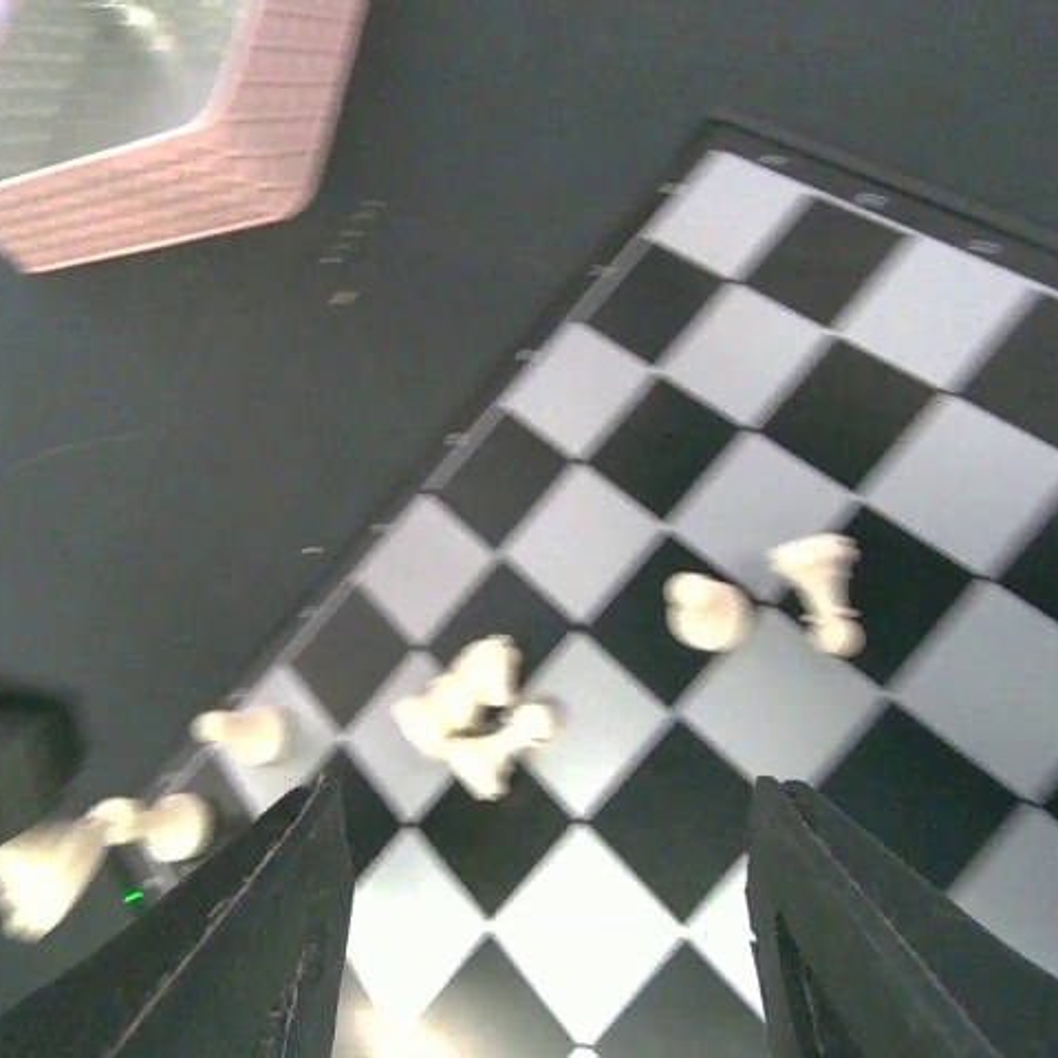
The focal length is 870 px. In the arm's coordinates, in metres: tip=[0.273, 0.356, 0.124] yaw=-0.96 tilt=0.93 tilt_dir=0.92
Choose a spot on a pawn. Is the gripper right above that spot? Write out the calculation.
Pawn: pixel (710, 616)
Where the gripper would land: (724, 868)
Error right in the image ≈ 0.003 m
Error up in the image ≈ 0.052 m
Image right, in the arm's axes = (cos(yaw), sin(yaw)) = (cos(-0.96), sin(-0.96)) = (0.574, -0.819)
Image up, in the arm's axes = (-sin(yaw), cos(yaw)) = (0.819, 0.574)
Move = error right × image right + error up × image up = 0.003 × (0.574, -0.819) + 0.052 × (0.819, 0.574) = (0.044, 0.027) m
Goal = tip + move = (0.273, 0.356) + (0.044, 0.027) = (0.317, 0.383) m
Distance to move = √(0.044² + 0.027²) = 0.052 m
Lined up (within 0.02 m)? 0.052 ≥ 0.02, so no
